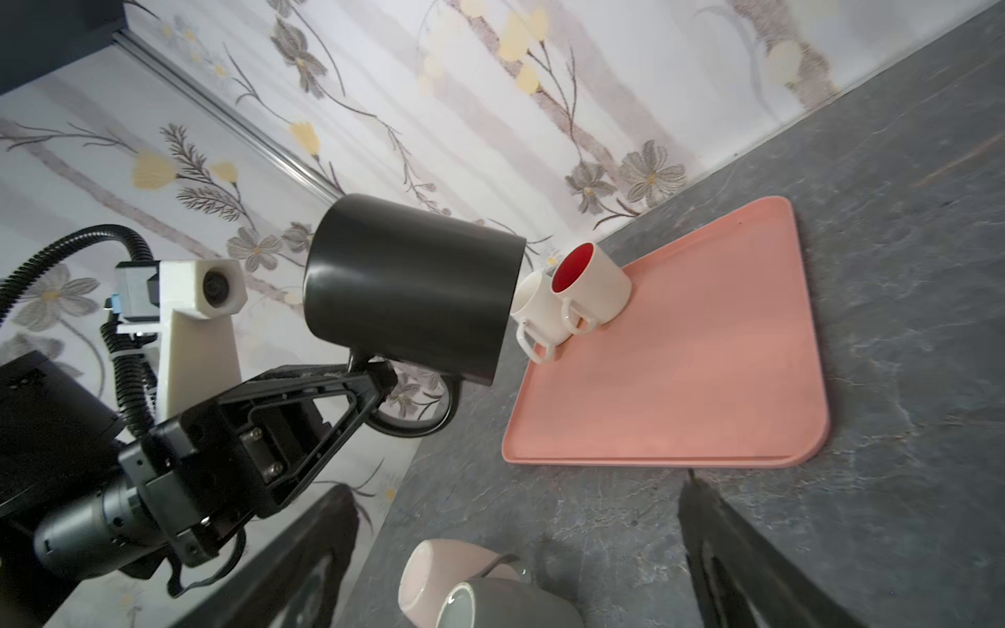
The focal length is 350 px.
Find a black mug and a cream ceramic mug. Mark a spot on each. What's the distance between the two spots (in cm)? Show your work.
Black mug: at (410, 278), depth ≈ 16.6 cm
Cream ceramic mug: at (445, 561), depth ≈ 33.1 cm
Difference in the image plane ≈ 23.8 cm
Depth difference = 33.1 - 16.6 = 16.5 cm
Straight-line distance = √(difference in the image plane² + depth difference²) = √(23.8² + 16.5²) = 29.0 cm
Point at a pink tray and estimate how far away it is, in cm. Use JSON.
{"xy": [692, 384], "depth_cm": 33.2}
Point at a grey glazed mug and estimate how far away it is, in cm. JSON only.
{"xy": [487, 603], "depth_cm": 25.7}
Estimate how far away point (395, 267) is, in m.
0.166
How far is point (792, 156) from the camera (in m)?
0.399
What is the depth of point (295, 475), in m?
0.193
